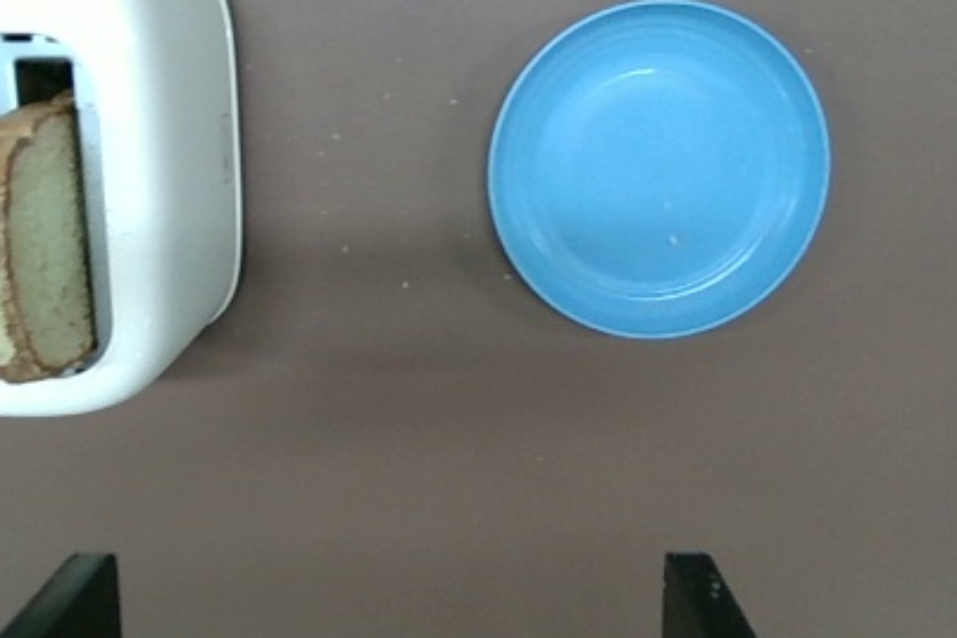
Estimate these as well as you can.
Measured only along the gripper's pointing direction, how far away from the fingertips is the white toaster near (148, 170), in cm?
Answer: 24.3cm.
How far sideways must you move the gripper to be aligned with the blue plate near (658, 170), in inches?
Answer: Right by 5.2in.
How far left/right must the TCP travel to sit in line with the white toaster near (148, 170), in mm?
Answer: Left by 123mm.
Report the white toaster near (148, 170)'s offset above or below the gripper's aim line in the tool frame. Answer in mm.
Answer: Up by 65mm.
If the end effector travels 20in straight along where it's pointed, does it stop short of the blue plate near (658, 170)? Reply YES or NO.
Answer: NO.
